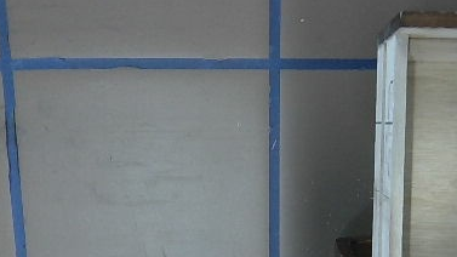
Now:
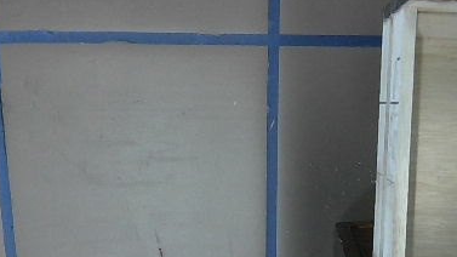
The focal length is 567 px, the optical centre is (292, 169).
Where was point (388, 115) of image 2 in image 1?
[383, 135]
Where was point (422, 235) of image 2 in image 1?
[418, 248]
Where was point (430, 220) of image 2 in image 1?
[426, 233]
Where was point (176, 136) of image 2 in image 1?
[182, 156]
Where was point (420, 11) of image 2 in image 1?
[411, 37]
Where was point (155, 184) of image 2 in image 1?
[162, 203]
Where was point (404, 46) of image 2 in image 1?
[397, 70]
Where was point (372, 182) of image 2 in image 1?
[370, 198]
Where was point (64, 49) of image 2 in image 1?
[76, 74]
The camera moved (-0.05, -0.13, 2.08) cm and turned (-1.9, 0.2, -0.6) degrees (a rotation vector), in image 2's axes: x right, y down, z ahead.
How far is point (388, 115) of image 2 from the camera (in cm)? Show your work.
Same point in image 1: (383, 135)
Lens distortion: small
Without the rotation = (383, 135) rotated by (1.9, -0.2, 0.6) degrees = (382, 117)
Disparity in x = 382 − 388 = -6 px, too small to triangulate
Estimated depth ≈ 38.2 cm
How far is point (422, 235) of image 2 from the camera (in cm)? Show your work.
Same point in image 1: (418, 248)
Lens distortion: small
Without the rotation = (418, 248) rotated by (1.9, -0.2, 0.6) degrees = (415, 230)
Disparity in x = 415 − 422 = -7 px, too small to triangulate
Estimated depth ≈ 39.2 cm
